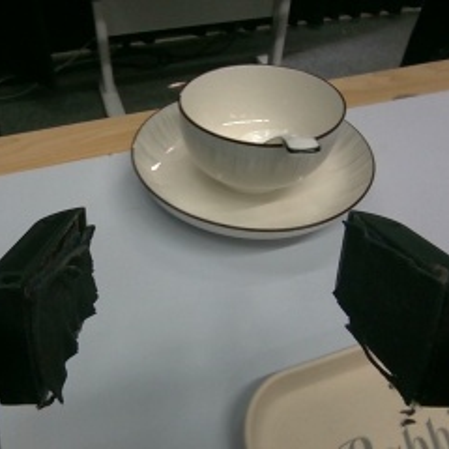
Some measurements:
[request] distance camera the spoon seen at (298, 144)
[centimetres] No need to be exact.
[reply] 21 centimetres
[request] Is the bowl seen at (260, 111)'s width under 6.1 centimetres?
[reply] nope
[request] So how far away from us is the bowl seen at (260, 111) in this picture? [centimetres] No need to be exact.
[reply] 33 centimetres
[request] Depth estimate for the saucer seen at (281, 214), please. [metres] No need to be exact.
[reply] 0.29 metres
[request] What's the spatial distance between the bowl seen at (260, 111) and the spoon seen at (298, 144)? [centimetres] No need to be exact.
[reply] 12 centimetres
